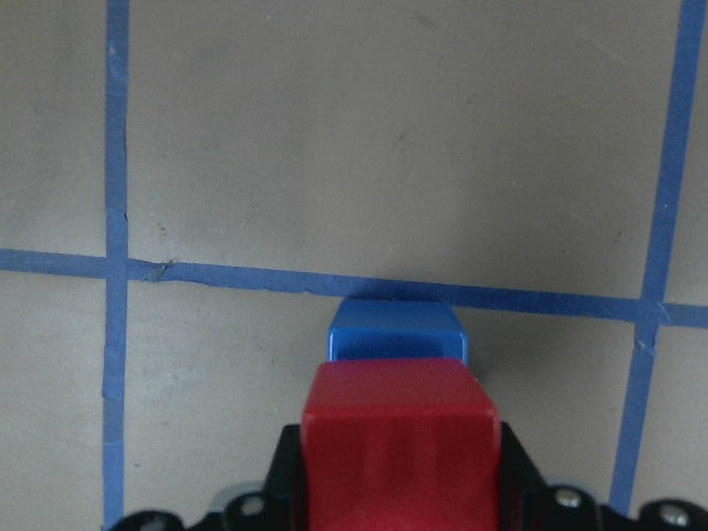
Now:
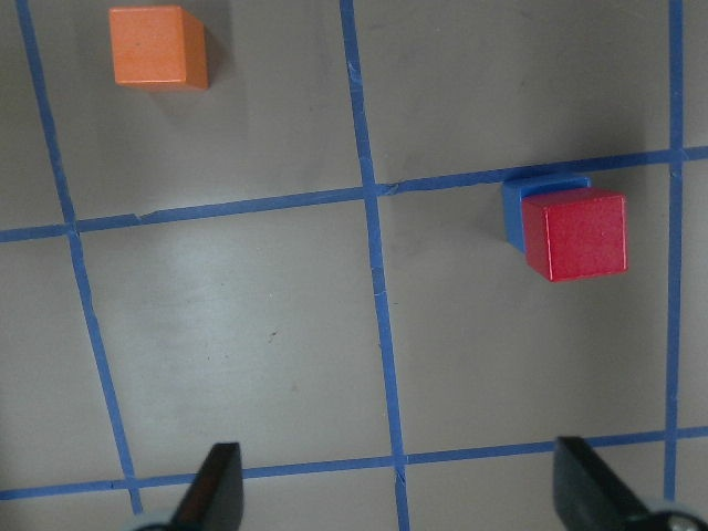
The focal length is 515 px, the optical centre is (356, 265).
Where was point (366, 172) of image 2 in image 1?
[115, 235]
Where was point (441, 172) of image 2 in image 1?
[242, 259]
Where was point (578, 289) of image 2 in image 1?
hidden
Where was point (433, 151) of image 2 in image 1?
[232, 221]
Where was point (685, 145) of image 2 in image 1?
[667, 298]
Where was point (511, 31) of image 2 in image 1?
[393, 44]
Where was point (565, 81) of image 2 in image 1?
[475, 148]
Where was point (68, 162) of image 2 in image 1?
out of view
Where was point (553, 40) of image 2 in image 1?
[463, 73]
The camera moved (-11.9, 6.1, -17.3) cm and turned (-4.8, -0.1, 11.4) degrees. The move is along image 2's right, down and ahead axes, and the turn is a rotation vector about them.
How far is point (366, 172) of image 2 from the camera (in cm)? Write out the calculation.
Same point in image 1: (115, 235)
Lens distortion: small
With the camera's turn undone = (115, 235) rotated by (4.8, 0.1, -11.4) degrees = (110, 240)
Disparity in x = 110 - 366 = -256 px
Pixels from centre = 110 - 356 = -246 px
Depth = (focal length × move right - pixels from centre × move ahead) / disparity = (515 × (-11.9) - (-246) × (-17.3)) / (-256) = (-6128.5 - 4255.8) / (-256) = -10384.3 / (-256) = 40.6 cm
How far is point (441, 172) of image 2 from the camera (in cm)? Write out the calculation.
Same point in image 1: (242, 259)
Lens distortion: small
With the camera's turn undone = (242, 259) rotated by (4.8, 0.1, -11.4) degrees = (239, 239)
Disparity in x = 239 - 441 = -202 px
Pixels from centre = 239 - 356 = -117 px
Depth = (focal length × move right - pixels from centre × move ahead) / disparity = (515 × (-11.9) - (-117) × (-17.3)) / (-202) = (-6128.5 - 2024.1) / (-202) = -8152.6 / (-202) = 40.4 cm
